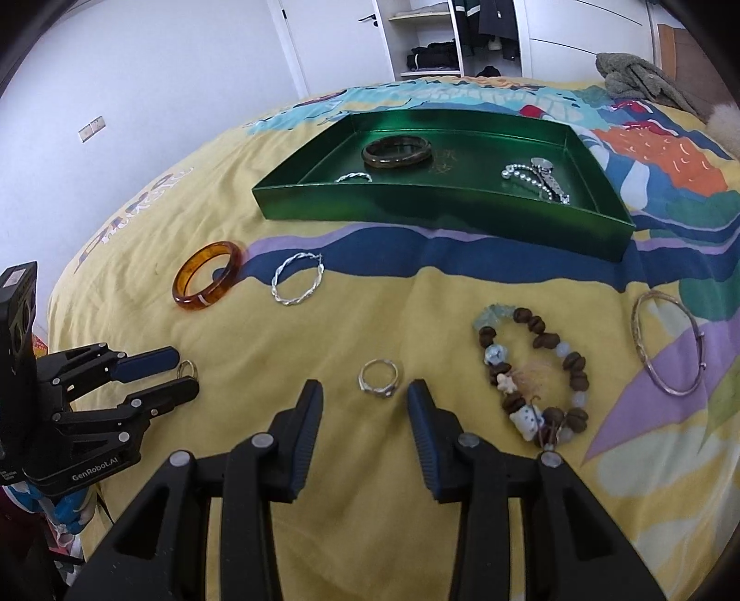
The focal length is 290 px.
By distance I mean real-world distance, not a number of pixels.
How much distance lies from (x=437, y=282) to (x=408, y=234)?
0.047m

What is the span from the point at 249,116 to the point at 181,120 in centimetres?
60.1

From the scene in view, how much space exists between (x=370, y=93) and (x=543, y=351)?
2.517 ft

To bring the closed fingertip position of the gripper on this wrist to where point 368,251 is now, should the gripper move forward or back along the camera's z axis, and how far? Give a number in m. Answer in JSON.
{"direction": "forward", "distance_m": 0.052}

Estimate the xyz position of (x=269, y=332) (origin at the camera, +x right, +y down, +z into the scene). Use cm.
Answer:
(-5.8, 1.3, 16.4)

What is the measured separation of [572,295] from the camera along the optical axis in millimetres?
130

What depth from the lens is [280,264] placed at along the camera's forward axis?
19.8 centimetres

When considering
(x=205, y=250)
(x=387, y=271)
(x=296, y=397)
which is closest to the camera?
(x=296, y=397)

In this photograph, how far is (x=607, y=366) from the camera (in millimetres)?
100

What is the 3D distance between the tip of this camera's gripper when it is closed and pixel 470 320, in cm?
6.1

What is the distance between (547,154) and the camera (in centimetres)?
23.4

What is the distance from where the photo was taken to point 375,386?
0.128 metres

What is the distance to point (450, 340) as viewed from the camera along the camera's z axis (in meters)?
0.134

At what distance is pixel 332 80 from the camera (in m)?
1.768

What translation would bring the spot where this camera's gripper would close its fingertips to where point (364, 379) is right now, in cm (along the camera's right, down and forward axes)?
(-0.2, -0.4, 0.2)

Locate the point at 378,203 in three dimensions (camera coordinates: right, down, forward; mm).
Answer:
(8, -75, 189)

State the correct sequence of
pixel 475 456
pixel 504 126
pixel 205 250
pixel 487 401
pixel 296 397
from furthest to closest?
pixel 504 126, pixel 205 250, pixel 296 397, pixel 487 401, pixel 475 456

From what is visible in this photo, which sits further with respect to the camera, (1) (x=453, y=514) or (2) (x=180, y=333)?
(2) (x=180, y=333)

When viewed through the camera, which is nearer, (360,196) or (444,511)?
(444,511)

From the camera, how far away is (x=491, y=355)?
121 mm

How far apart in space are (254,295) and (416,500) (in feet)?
0.529

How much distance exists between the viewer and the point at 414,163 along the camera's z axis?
247 millimetres

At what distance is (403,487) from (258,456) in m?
0.061

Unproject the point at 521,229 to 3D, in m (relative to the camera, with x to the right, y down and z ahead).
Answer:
(0.100, -0.052, 0.157)

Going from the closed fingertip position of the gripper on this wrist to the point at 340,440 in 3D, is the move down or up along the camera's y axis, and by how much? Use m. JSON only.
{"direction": "down", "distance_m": 0.021}

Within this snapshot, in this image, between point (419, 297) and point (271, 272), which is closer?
point (419, 297)

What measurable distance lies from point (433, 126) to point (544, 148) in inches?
5.66
